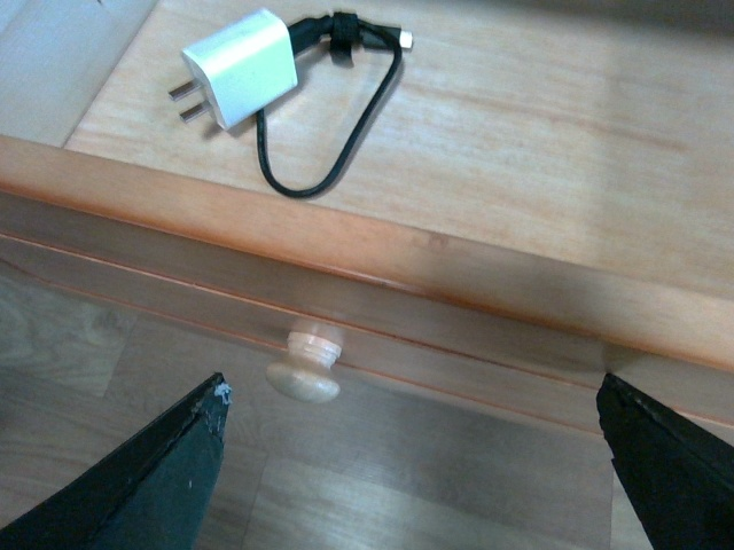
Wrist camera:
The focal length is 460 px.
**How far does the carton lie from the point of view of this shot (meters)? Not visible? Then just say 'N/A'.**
N/A

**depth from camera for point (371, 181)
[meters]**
0.219 metres

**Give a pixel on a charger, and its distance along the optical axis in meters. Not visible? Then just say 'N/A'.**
(242, 67), 0.204 metres

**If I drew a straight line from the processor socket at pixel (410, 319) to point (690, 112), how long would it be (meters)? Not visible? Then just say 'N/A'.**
N/A

